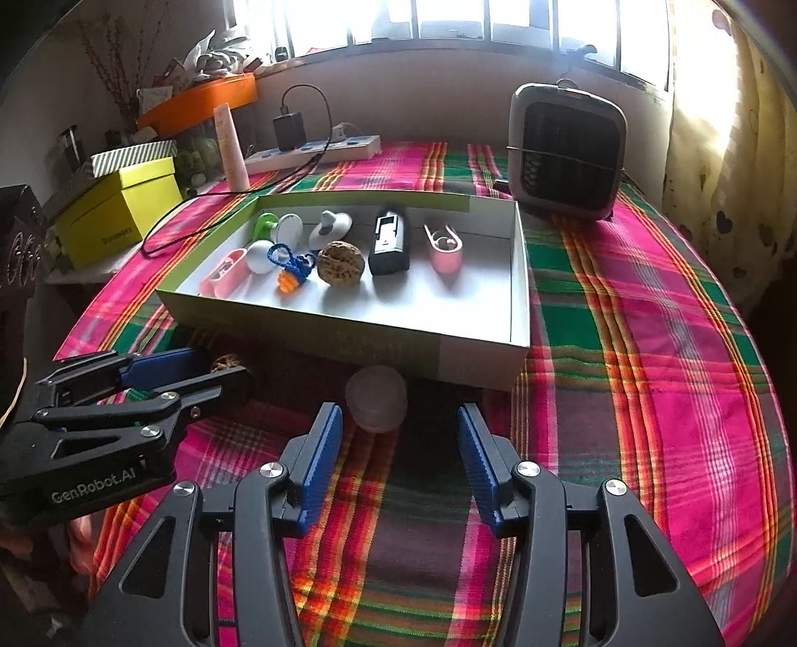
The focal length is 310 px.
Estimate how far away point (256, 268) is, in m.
0.21
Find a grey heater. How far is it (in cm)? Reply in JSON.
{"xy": [568, 155], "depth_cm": 21.3}
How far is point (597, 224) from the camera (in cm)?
25.6
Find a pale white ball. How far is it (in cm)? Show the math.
Pixel: (377, 398)
Endpoints: (374, 366), (378, 433)
Size in the image = √((378 − 374)² + (433 − 366)²) = 67 px
Actual size ≈ 3.0 cm
Depth = focal length × actual size / size in the image = 310 × 3.0 / 67 = 13.9 cm
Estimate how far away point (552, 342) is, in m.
0.16
